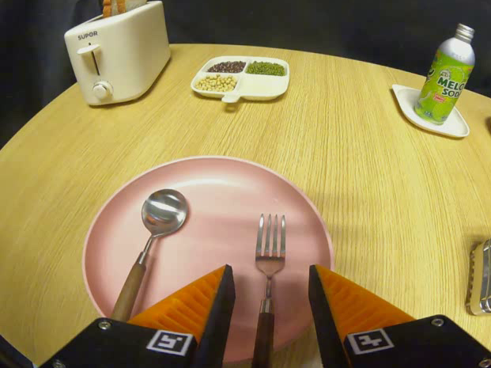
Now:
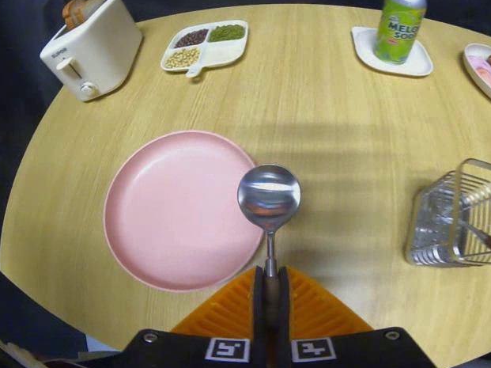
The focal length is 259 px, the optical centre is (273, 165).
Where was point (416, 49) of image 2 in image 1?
[453, 111]
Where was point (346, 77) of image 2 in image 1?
[393, 131]
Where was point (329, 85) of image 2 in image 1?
[377, 136]
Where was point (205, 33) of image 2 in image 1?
[242, 65]
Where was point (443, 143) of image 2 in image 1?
[487, 201]
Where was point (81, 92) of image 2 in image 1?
[93, 91]
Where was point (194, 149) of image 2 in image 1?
[226, 181]
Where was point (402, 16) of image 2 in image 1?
[454, 71]
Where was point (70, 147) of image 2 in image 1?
[60, 151]
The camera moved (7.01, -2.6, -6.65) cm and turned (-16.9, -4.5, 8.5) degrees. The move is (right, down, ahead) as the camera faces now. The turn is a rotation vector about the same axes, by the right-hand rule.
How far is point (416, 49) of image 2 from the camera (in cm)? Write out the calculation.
Match in image 1: (453, 111)
Lens distortion: too large to triangulate
Depth by eye: about 37.7 cm
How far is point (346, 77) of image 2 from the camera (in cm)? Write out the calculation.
Match in image 1: (393, 131)
Lens distortion: too large to triangulate
Depth by eye: about 36.4 cm
